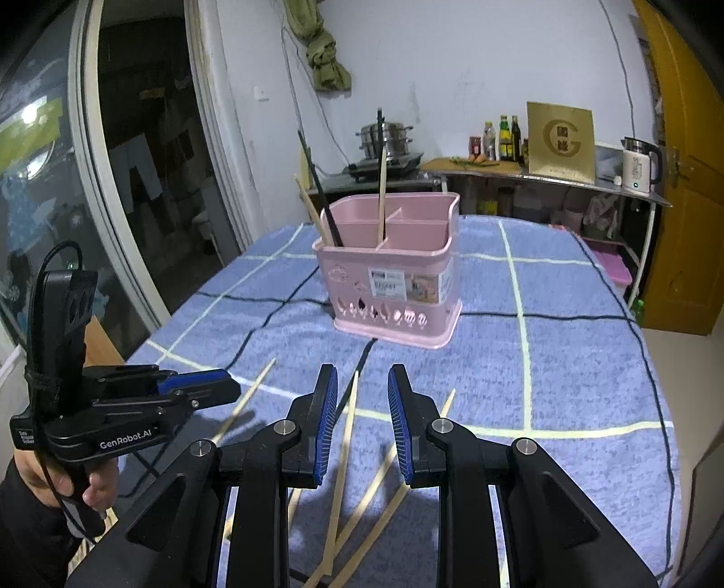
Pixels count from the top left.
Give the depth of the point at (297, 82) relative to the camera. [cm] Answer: About 114.7 centimeters.
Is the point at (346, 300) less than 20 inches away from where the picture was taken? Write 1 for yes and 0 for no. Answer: 1
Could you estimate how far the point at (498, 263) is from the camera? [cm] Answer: About 40.0 centimeters.
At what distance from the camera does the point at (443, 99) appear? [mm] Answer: About 1181 millimeters.
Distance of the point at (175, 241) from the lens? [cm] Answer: About 290.7 centimeters.
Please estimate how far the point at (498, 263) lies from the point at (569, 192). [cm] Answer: About 123.2 centimeters.
